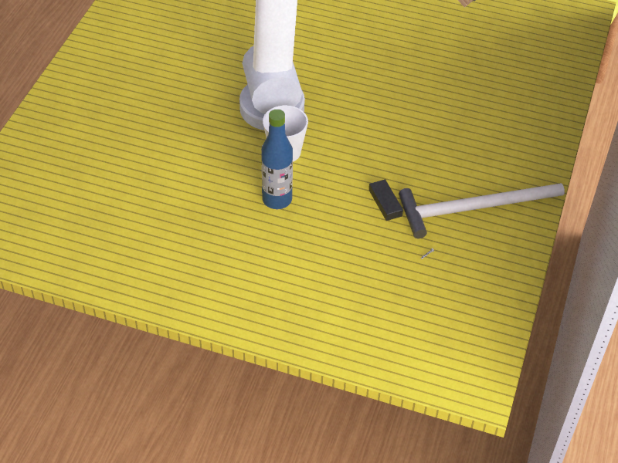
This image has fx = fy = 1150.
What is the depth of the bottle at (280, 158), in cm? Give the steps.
Actual size ≈ 5.8 cm
Endpoints: (261, 158), (292, 158)
Size in pixels = 292 − 261 = 31 px
Distance from the camera = focal length × actual size / size in pixels = 1150 × 5.8 / 31 = 215.2 cm
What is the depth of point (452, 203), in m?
2.26
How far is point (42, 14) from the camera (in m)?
3.92
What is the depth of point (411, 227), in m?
2.23
